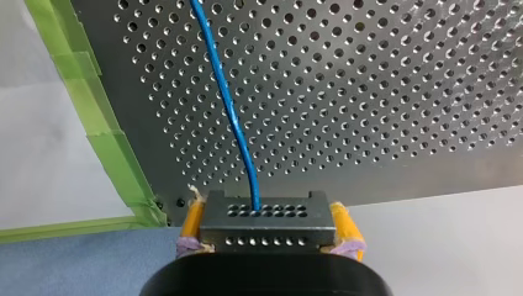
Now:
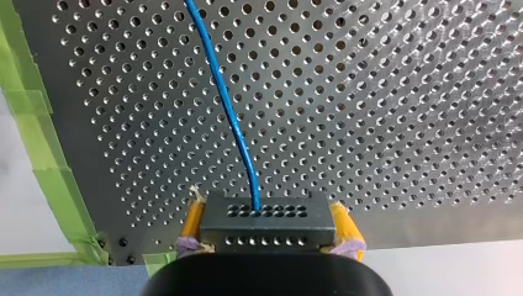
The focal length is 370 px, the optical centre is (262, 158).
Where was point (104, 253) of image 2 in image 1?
[162, 215]
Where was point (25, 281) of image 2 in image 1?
[86, 248]
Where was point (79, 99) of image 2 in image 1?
[127, 57]
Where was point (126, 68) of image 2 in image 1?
[172, 18]
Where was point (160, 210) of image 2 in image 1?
[215, 168]
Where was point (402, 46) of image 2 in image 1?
out of view
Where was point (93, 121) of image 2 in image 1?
[142, 80]
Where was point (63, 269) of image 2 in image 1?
[121, 234]
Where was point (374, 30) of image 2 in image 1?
out of view
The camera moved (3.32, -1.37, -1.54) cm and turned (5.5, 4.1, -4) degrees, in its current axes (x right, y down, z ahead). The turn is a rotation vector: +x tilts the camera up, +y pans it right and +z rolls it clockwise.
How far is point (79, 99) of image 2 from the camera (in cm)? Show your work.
In image 1: (127, 57)
Lens distortion: small
Without the rotation = (127, 57) rotated by (-5.5, -4.1, 4) degrees = (106, 82)
Parallax in x = 106 - 79 = 27 px
Pixels from centre = 106 - 262 = -156 px
Depth = (focal length * move right - pixels from centre * move ahead) / parallax = (370 * 3.32 - (-156) * (-1.54)) / 27 = (1228.4 - 240.24) / 27 = 988.16 / 27 = 36.6 cm
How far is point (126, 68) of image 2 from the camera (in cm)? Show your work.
In image 1: (172, 18)
Lens distortion: small
Without the rotation = (172, 18) rotated by (-5.5, -4.1, 4) degrees = (156, 48)
Parallax in x = 156 - 126 = 30 px
Pixels from centre = 156 - 262 = -106 px
Depth = (focal length * move right - pixels from centre * move ahead) / parallax = (370 * 3.32 - (-106) * (-1.54)) / 30 = (1228.4 - 163.24) / 30 = 1065.16 / 30 = 35.5 cm
